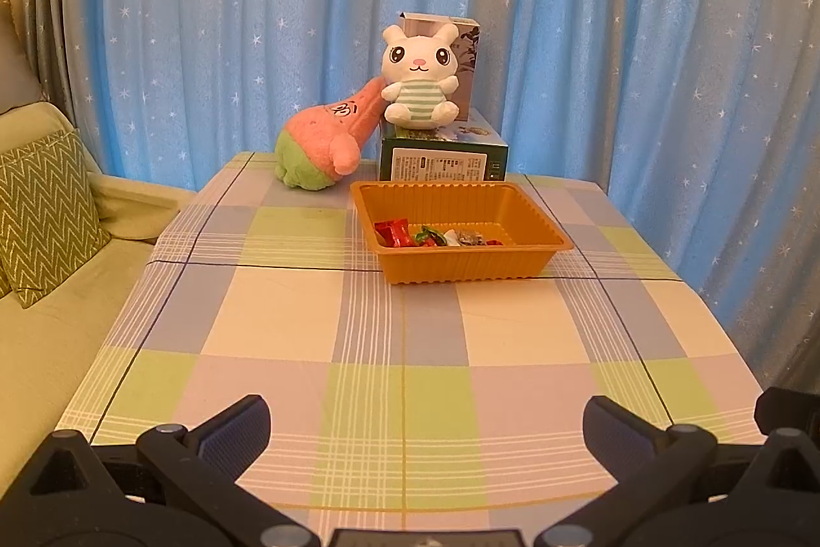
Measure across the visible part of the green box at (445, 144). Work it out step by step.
Physical size ≈ 20.5 cm
Edge pixels: (381, 144), (507, 144)
Size in pixels = 507 − 381 = 126 px
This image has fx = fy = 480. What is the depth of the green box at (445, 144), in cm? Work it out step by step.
Depth = focal length × physical size / size in pixels = 480 × 20.5 / 126 = 78.1 cm
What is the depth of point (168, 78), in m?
1.160
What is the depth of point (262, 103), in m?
1.121
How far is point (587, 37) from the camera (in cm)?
91.7
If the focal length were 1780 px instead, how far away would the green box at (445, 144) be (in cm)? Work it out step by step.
Depth = focal length × physical size / size in pixels = 1780 × 20.5 / 126 = 289.6 cm
